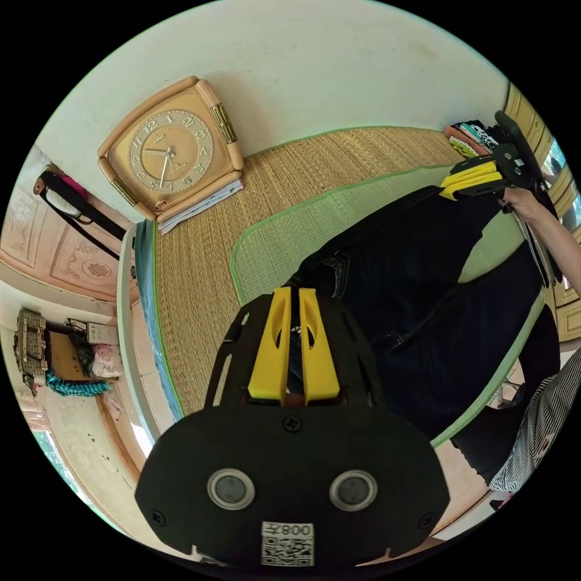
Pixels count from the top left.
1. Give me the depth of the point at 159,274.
0.512 m
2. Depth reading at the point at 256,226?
0.487 m
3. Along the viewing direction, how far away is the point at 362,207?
0.459 m
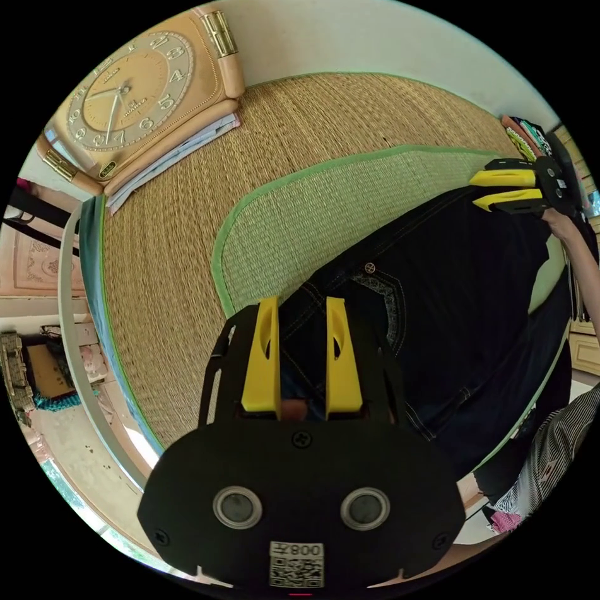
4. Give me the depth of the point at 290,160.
0.241 m
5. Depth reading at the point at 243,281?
0.244 m
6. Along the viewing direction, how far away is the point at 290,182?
0.240 m
